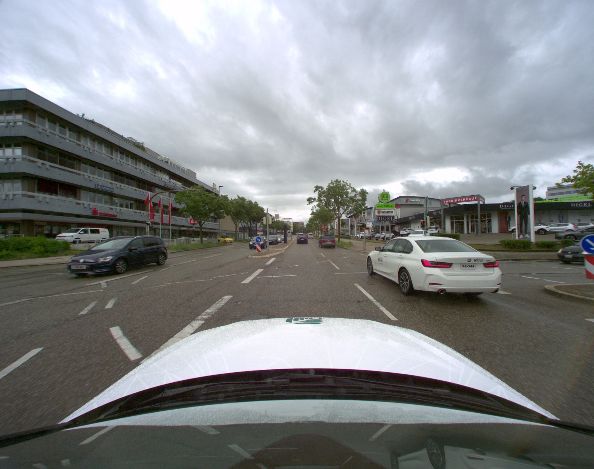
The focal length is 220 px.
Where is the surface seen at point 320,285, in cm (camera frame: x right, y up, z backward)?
(56, -152, -651)

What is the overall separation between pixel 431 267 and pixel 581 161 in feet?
83.8

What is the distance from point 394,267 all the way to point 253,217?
5554cm

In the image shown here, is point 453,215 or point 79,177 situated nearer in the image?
point 79,177

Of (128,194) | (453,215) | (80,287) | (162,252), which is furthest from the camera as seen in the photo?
(453,215)

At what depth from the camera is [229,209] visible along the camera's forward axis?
121ft

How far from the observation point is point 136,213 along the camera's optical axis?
134 ft

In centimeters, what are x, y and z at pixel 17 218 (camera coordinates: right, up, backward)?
(-2997, 152, -2345)

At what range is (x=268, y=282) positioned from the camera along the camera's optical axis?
7.21m

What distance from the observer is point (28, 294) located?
617 cm

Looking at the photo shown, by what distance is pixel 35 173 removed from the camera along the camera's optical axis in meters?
24.7

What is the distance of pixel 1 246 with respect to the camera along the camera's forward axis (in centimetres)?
1914

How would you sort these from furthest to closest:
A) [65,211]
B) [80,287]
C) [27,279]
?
[65,211] > [27,279] > [80,287]

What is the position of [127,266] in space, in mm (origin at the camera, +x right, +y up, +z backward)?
(-7715, -1481, -9884)

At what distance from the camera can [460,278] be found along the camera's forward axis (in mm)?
4206

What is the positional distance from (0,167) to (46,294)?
3217cm

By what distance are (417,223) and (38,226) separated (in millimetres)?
63953

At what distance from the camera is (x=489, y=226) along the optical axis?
137 feet

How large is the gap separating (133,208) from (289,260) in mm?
40501

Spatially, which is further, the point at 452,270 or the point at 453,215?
the point at 453,215

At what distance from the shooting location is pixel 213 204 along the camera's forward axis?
110 feet

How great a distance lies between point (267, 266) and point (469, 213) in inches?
1581
